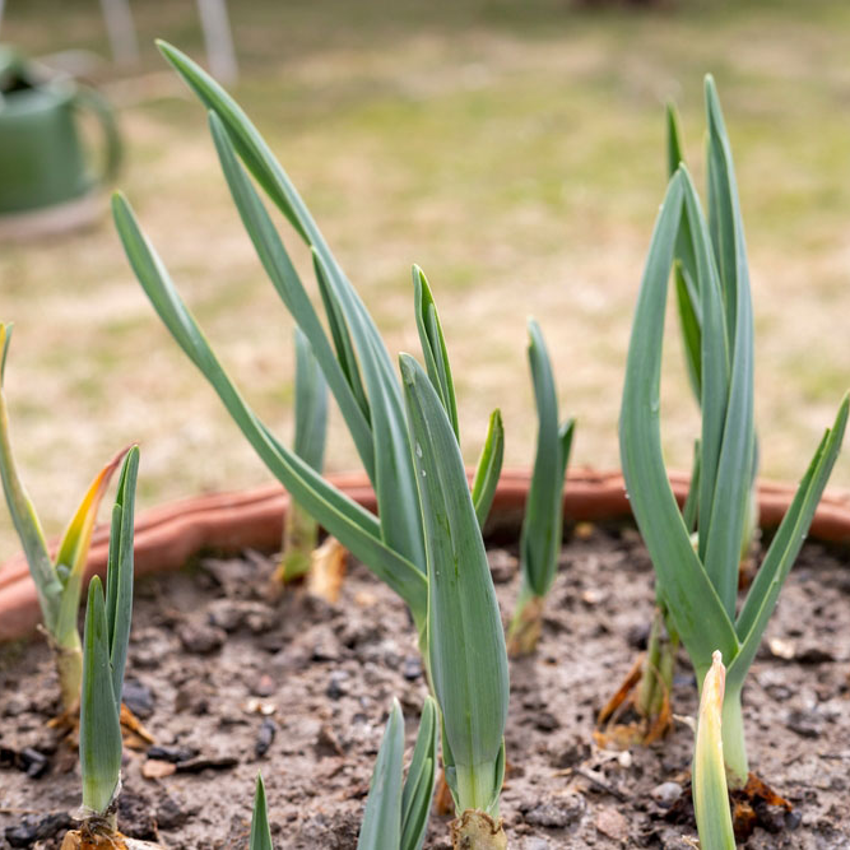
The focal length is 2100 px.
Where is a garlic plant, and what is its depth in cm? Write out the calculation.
Position in the image: (721, 440)
Edges: (706, 83), (732, 786)
Apparent size = sqrt((732 - 706)**2 + (786 - 83)**2) = 703 px
True size ~ 25.7 cm
Distance = focal length * true size / apparent size = 2100 * 25.7 / 703 = 76.8 cm
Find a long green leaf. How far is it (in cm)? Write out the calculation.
Position in the image: (338, 305)
Edges: (170, 45), (422, 569)
Apparent size = sqrt((422 - 170)**2 + (569 - 45)**2) = 581 px
True size ~ 21.7 cm
Distance = focal length * true size / apparent size = 2100 * 21.7 / 581 = 78.4 cm
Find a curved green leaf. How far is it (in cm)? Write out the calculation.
Position in the image: (458, 603)
Edges: (408, 354), (488, 809)
Apparent size = sqrt((488 - 408)**2 + (809 - 354)**2) = 462 px
True size ~ 15.4 cm
Distance = focal length * true size / apparent size = 2100 * 15.4 / 462 = 70.0 cm
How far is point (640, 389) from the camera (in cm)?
74.6
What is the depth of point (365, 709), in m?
0.896
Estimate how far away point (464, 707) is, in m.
0.713
